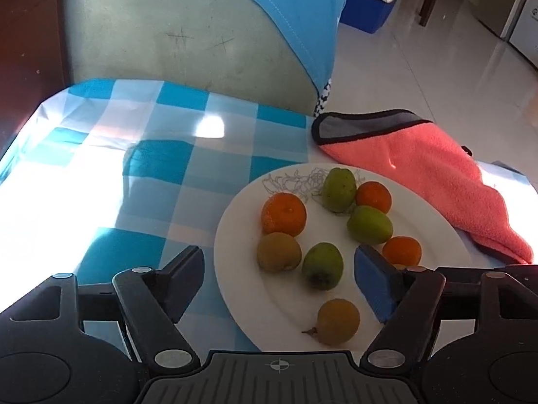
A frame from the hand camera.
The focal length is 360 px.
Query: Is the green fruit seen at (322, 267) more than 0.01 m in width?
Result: yes
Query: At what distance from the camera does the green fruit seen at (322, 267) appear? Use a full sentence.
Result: In this image, the depth of the green fruit seen at (322, 267) is roughly 0.226 m.
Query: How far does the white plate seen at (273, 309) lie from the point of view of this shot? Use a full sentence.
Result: Along the camera's viewing axis, the white plate seen at (273, 309) is 0.214 m out.
